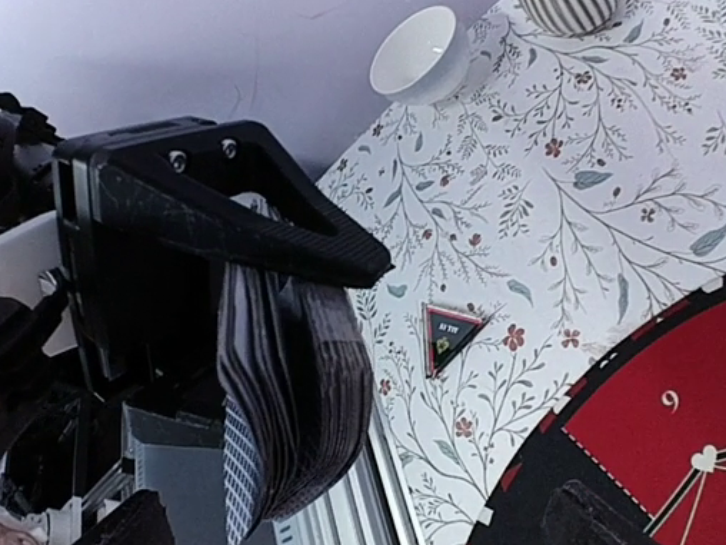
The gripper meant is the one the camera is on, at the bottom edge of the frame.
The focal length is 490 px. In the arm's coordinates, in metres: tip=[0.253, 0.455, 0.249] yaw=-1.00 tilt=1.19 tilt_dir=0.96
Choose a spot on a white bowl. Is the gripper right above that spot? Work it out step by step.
White bowl: at (423, 82)
Going straight down, the gripper lands at: (632, 508)
Gap right in the image ≈ -0.060 m
Gap up in the image ≈ 0.388 m
Image right, in the arm's axes = (cos(yaw), sin(yaw)) = (cos(-1.00), sin(-1.00)) = (0.540, -0.841)
Image up, in the arm's axes = (-sin(yaw), cos(yaw)) = (0.841, 0.540)
Move = gap right × image right + gap up × image up = -0.060 × (0.540, -0.841) + 0.388 × (0.841, 0.540) = (0.294, 0.260) m
Target = tip + move = (0.253, 0.455) + (0.294, 0.260) = (0.547, 0.715) m
Distance to move = √(0.294² + 0.260²) = 0.392 m
Lined up (within 0.02 m)? 0.392 ≥ 0.02, so no
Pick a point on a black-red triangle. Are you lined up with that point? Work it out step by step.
Black-red triangle: at (452, 329)
Going straight down, the gripper lands at: (632, 508)
Gap right in the image ≈ -0.113 m
Gap up in the image ≈ 0.166 m
Image right, in the arm's axes = (cos(yaw), sin(yaw)) = (cos(-1.00), sin(-1.00)) = (0.540, -0.841)
Image up, in the arm's axes = (-sin(yaw), cos(yaw)) = (0.841, 0.540)
Move = gap right × image right + gap up × image up = -0.113 × (0.540, -0.841) + 0.166 × (0.841, 0.540) = (0.079, 0.185) m
Target = tip + move = (0.253, 0.455) + (0.079, 0.185) = (0.332, 0.640) m
Distance to move = √(0.079² + 0.185²) = 0.201 m
Lined up (within 0.02 m)? 0.201 ≥ 0.02, so no
